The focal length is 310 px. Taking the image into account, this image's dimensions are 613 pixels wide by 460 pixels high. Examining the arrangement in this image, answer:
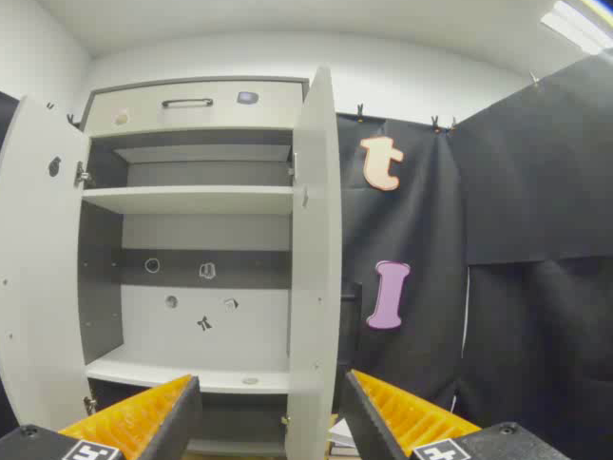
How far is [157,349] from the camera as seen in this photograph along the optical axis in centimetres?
74.9

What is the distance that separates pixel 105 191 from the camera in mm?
553

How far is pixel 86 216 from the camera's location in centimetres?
57.6

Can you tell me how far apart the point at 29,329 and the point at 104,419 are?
464mm

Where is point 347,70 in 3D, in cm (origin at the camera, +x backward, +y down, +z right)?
(-168.0, -115.0, 29.4)

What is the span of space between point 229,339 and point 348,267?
556 millimetres

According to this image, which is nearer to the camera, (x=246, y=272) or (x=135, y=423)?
(x=135, y=423)

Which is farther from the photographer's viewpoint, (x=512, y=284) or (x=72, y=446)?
(x=512, y=284)

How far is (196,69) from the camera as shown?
5.361 ft

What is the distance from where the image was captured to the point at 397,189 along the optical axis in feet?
4.192

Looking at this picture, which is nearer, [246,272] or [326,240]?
[326,240]

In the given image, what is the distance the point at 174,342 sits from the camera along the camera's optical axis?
772 millimetres

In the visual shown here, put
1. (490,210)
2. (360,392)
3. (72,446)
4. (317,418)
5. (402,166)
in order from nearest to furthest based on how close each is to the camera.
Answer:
1. (72,446)
2. (360,392)
3. (317,418)
4. (490,210)
5. (402,166)

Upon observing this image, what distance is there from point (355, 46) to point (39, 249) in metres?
2.223

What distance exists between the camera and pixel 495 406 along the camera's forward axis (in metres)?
0.800

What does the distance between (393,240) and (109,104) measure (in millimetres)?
1114

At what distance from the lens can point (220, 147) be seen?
75.0 centimetres

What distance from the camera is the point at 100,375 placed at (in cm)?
47.3

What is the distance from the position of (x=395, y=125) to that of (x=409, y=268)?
0.778m

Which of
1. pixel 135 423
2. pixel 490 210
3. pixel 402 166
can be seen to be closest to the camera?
pixel 135 423

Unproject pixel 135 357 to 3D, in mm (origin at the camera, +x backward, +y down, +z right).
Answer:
(-627, 369, -434)

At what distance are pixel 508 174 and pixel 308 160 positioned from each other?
3.093 ft

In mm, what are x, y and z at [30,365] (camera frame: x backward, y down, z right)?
(-296, 246, -453)
